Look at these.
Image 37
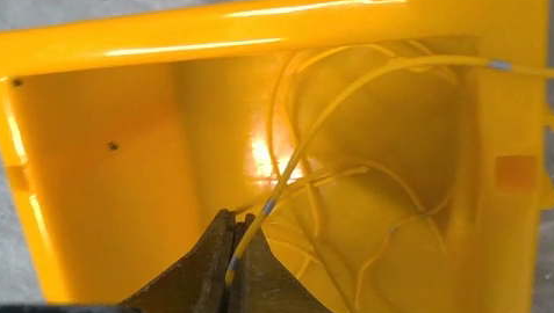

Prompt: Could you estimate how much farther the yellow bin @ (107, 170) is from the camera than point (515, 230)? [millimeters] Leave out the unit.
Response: 52

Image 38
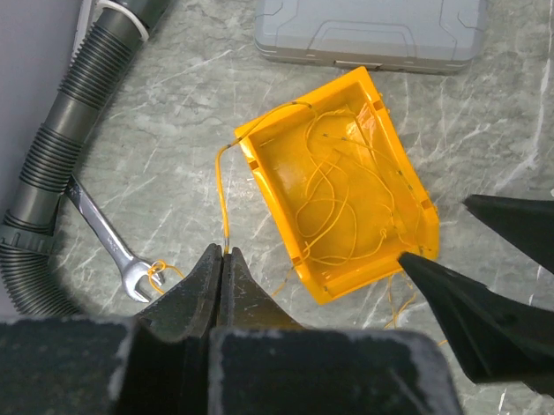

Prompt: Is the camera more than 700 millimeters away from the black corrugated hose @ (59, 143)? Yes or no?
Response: no

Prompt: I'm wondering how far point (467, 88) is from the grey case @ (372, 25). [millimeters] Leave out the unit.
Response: 118

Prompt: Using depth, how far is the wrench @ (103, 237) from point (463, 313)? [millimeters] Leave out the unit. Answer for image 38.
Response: 351

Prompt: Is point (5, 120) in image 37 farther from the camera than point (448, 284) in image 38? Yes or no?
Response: no

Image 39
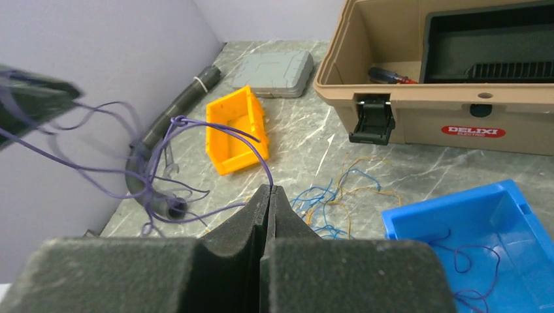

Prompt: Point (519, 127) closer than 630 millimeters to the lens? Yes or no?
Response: yes

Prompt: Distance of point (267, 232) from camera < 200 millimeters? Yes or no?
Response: yes

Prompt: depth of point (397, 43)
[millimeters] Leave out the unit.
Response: 557

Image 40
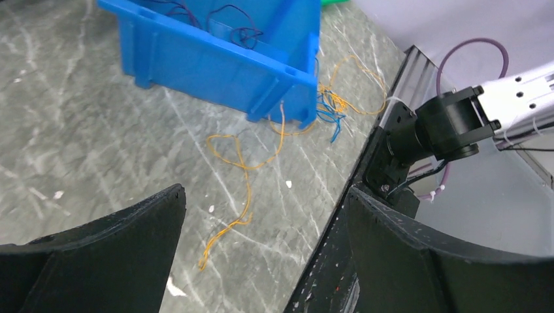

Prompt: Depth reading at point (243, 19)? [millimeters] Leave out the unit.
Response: 388

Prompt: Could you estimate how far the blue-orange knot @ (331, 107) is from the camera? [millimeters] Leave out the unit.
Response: 449

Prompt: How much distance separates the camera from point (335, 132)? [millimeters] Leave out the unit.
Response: 436

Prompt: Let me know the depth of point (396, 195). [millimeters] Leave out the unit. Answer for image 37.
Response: 177

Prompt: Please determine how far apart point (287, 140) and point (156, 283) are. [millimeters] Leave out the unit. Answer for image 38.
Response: 211

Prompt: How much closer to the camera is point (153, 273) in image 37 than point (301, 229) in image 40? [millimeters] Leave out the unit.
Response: 189

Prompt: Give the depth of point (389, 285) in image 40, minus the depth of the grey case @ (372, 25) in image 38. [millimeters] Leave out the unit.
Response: -252

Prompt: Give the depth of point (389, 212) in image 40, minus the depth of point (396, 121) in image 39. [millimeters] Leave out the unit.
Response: -319

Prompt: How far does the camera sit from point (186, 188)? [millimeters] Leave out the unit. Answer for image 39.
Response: 690

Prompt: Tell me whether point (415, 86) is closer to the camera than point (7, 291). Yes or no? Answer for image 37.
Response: yes

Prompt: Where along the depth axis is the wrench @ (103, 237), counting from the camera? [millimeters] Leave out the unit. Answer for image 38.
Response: 405

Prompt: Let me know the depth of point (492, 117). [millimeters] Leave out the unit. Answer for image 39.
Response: 368

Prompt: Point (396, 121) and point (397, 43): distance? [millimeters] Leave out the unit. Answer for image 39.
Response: 223

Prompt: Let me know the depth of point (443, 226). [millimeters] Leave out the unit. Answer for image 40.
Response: 473

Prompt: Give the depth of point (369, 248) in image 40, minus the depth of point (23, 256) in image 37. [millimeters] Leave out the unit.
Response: -133

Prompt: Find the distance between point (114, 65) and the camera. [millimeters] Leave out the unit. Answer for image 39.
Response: 727

